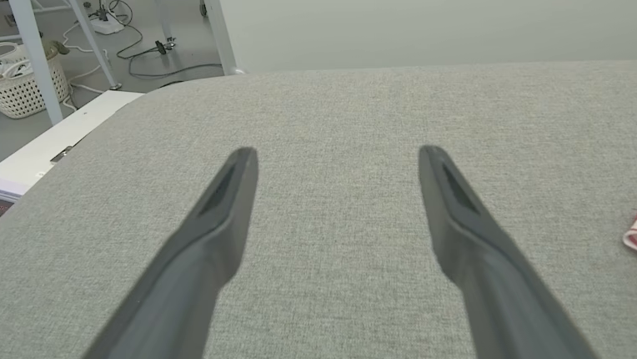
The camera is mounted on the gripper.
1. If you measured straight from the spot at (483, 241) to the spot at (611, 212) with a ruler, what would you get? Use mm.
~214 millimeters
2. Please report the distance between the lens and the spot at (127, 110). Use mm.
~465 millimeters
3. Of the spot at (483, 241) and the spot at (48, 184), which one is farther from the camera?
The spot at (48, 184)
